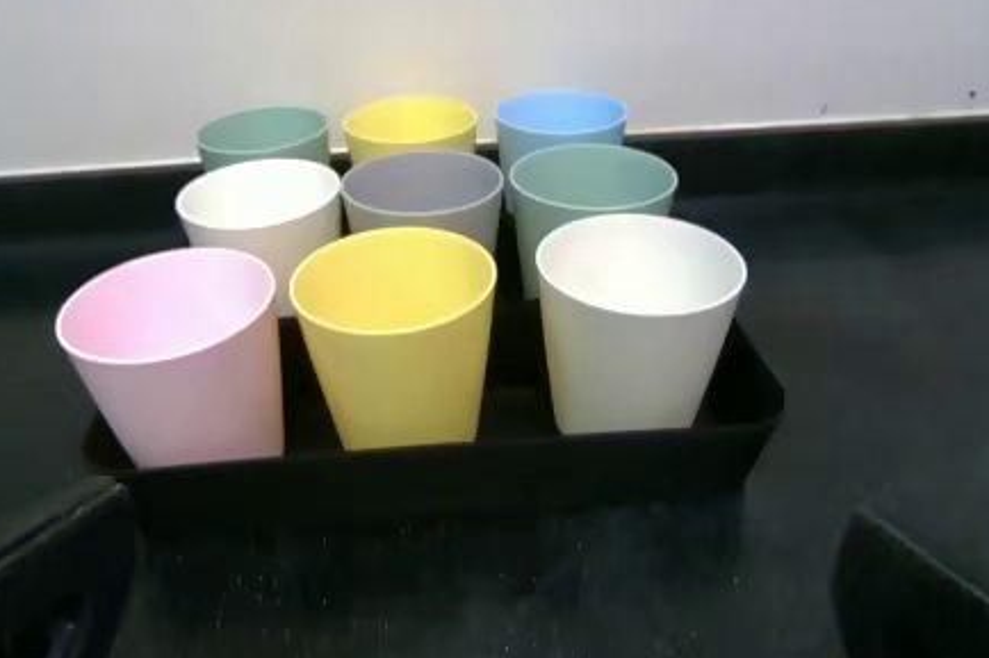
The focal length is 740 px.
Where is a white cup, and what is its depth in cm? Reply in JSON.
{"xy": [641, 274], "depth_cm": 29.5}
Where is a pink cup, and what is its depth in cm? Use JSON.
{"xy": [167, 324], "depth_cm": 28.6}
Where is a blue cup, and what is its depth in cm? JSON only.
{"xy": [577, 108], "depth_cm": 44.4}
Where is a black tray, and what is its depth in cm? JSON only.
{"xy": [532, 470], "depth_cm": 26.6}
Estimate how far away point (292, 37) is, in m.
0.45
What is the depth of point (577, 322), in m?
0.25
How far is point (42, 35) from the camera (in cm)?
43.5
